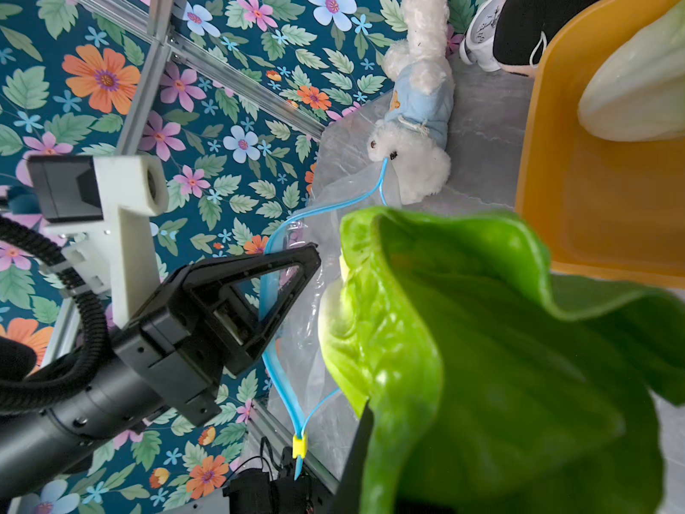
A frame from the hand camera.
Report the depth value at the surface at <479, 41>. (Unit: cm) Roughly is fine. 38 centimeters
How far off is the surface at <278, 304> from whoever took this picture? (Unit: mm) 204 millimeters
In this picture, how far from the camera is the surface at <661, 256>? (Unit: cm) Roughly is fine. 22 centimeters
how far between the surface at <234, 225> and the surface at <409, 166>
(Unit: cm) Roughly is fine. 55 centimeters
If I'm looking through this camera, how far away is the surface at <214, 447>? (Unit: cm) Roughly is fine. 79 centimeters
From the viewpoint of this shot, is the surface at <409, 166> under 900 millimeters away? Yes
